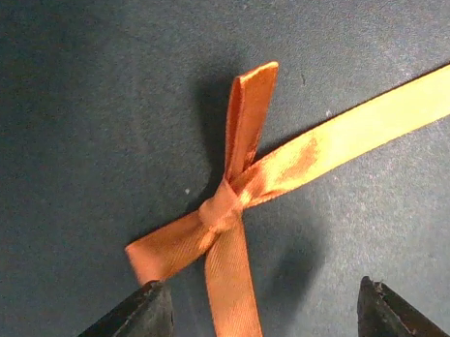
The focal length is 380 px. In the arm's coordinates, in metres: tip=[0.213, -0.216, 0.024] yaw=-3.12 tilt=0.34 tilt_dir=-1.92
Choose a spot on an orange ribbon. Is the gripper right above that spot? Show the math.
Orange ribbon: pixel (211, 230)
Spot straight below the gripper: (261, 274)
Offset right in the picture ≈ -0.015 m
Offset up in the picture ≈ 0.016 m
Picture right, in the arm's axes = (cos(yaw), sin(yaw)) = (cos(-3.12), sin(-3.12)) = (-1.000, -0.022)
Picture up, in the arm's axes = (-sin(yaw), cos(yaw)) = (0.022, -1.000)
Move = offset right * picture right + offset up * picture up = -0.015 * (-1.000, -0.022) + 0.016 * (0.022, -1.000) = (0.015, -0.016) m
New position = tip + move = (0.213, -0.216) + (0.015, -0.016) = (0.228, -0.232) m
Distance to move = sqrt(0.015^2 + (-0.016)^2) = 0.022 m
Lined up (within 0.02 m)? 0.022 >= 0.02, so no
